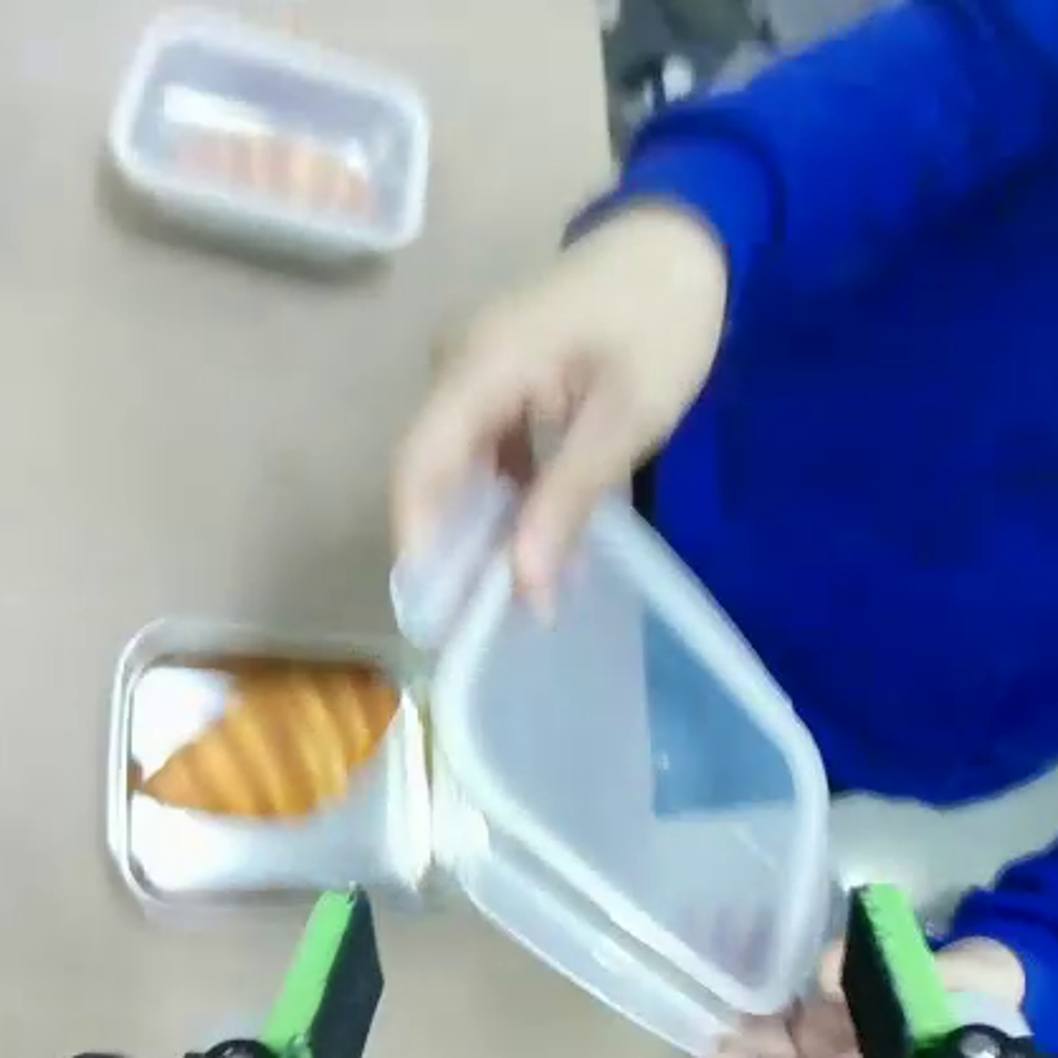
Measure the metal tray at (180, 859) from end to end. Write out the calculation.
Real size ≈ 14.3 cm
Opposite edges: (269, 631), (269, 902)
Size in pixels = 902 − 631 = 271 px
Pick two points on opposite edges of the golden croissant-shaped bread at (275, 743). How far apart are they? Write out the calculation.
Real size ≈ 7.4 cm
Opposite edges: (225, 708), (345, 792)
Size in pixels = √((345 − 225)² + (792 − 708)²) = 146 px
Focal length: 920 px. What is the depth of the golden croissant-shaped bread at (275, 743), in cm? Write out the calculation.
Distance = focal length × real size / size in pixels = 920 × 7.4 / 146 = 46.6 cm
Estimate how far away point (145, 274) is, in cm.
47.0
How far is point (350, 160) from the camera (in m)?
0.555
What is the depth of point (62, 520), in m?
0.425
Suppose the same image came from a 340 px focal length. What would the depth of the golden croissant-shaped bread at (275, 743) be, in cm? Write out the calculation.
Distance = focal length × real size / size in pixels = 340 × 7.4 / 146 = 17.2 cm
